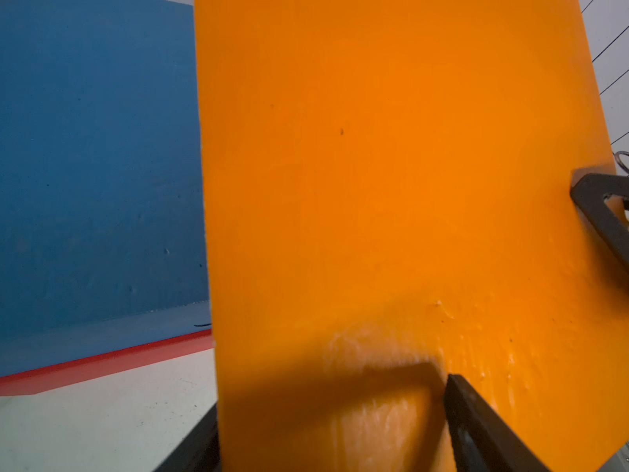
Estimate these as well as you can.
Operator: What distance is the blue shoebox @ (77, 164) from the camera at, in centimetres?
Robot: It's 21.3 centimetres away.
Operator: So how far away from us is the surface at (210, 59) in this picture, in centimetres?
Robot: Estimated at 7.7 centimetres.
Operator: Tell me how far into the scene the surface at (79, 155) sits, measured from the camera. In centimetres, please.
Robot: It's 21.5 centimetres away.
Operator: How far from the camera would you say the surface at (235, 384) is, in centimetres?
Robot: Around 6.9 centimetres.
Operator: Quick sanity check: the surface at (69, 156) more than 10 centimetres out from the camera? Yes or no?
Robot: Yes
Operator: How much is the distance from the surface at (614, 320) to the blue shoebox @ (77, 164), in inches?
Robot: The distance is about 14.4 inches.
